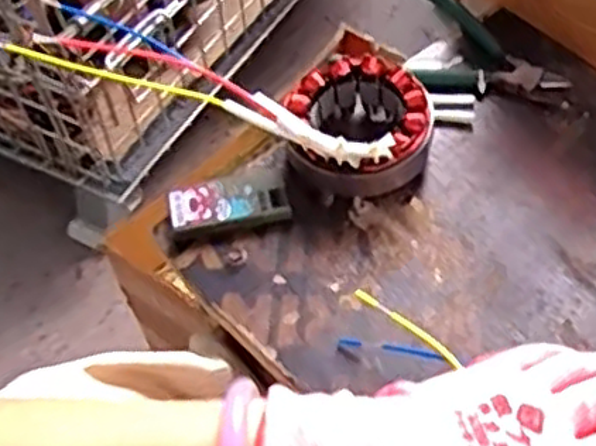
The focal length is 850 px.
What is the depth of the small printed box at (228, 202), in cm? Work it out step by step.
Edge pixels: (168, 217), (285, 191)
Physical size ≈ 7.0 cm
Size in pixels = √((285 − 168)² + (217 − 191)²) = 120 px
Distance from the camera = focal length × physical size / size in pixels = 850 × 7.0 / 120 = 49.6 cm
